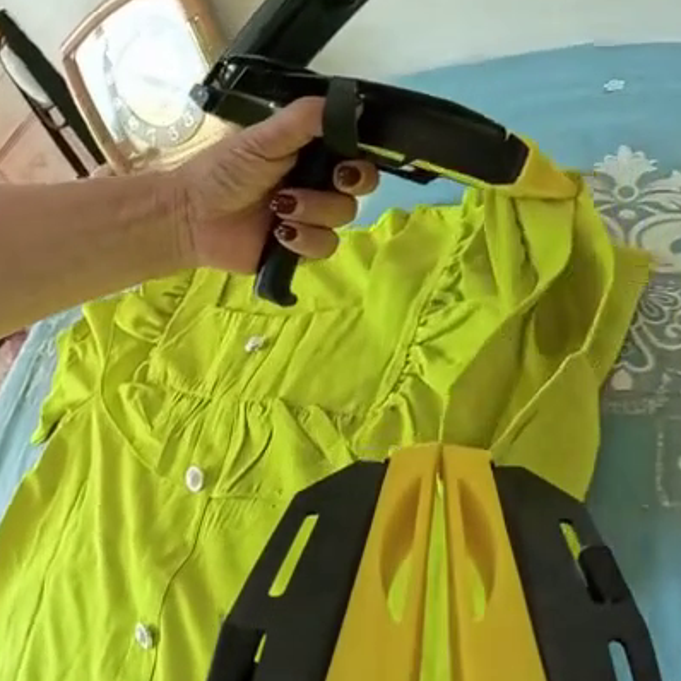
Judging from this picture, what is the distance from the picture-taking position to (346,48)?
0.618 metres

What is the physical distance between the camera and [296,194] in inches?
9.02

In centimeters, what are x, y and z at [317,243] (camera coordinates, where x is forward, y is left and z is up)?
(24.3, 1.2, 4.8)

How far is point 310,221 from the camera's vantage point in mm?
234

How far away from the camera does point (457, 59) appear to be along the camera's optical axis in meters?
0.572

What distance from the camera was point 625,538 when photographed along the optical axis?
17.7 centimetres

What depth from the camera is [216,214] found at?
236mm

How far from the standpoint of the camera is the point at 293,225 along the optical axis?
23.7cm

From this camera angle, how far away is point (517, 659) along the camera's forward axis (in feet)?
0.186

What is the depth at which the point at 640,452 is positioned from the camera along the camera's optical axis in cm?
19.7

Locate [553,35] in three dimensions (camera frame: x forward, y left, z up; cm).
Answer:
(49.5, -23.2, 38.5)
